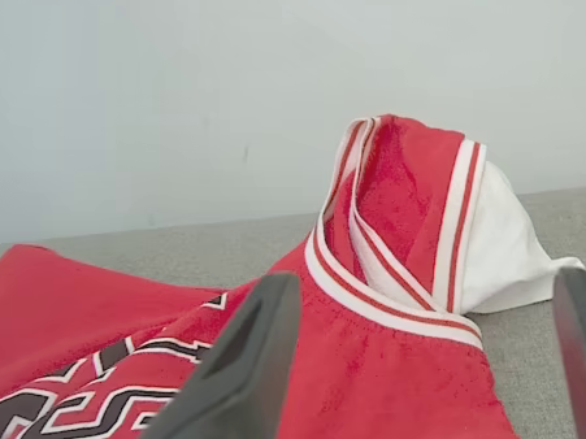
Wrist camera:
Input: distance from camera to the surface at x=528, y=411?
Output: 28.2 centimetres
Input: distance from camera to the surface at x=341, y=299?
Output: 32.7 centimetres
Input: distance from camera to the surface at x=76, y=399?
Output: 30.6 centimetres
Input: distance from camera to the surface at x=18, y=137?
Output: 74.8 centimetres
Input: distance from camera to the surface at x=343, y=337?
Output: 31.0 centimetres
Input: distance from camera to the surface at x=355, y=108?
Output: 67.5 centimetres
